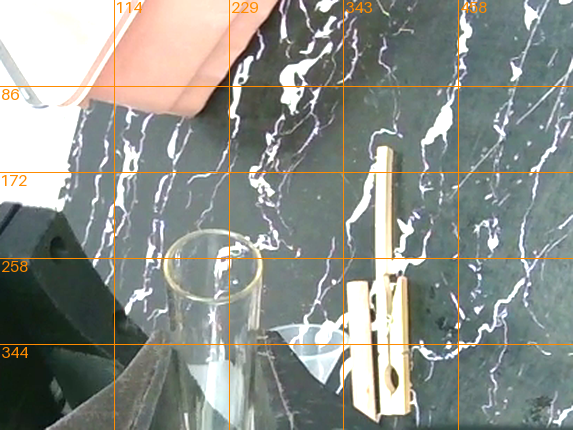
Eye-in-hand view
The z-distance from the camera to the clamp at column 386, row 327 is forty centimetres.
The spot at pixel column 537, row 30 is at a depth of thirty-nine centimetres.
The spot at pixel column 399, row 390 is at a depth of thirty-nine centimetres.
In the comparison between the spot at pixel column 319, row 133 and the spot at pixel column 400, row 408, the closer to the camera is the spot at pixel column 400, row 408.
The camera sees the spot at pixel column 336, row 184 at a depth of forty-five centimetres.
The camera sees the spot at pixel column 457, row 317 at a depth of thirty-nine centimetres.
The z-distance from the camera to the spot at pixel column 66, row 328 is sixteen centimetres.
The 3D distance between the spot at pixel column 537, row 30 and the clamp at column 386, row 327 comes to twenty centimetres.
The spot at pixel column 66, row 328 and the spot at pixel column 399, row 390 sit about twenty-eight centimetres from each other.
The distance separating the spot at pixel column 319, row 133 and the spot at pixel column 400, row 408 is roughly twenty centimetres.
